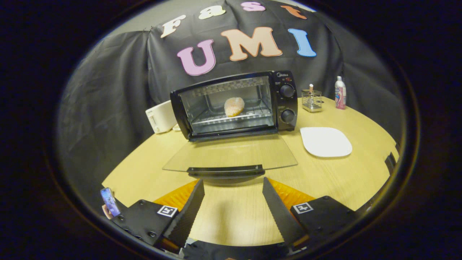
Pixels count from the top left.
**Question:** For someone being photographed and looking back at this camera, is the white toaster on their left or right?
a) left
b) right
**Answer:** b)

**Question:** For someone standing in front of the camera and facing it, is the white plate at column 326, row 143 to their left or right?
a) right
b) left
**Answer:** b)

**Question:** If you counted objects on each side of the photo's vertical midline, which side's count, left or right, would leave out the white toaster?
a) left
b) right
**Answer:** b)

